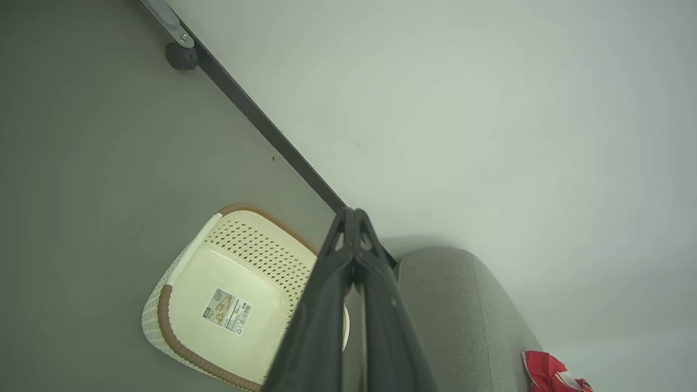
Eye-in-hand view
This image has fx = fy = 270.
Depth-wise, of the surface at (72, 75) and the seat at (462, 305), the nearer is the surface at (72, 75).
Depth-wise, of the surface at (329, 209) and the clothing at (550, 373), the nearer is the clothing at (550, 373).
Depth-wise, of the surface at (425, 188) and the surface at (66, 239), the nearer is the surface at (66, 239).
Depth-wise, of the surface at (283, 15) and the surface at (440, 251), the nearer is the surface at (283, 15).
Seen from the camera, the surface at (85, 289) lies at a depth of 33.2 centimeters.
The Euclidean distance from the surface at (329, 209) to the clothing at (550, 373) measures 66.0 centimeters.
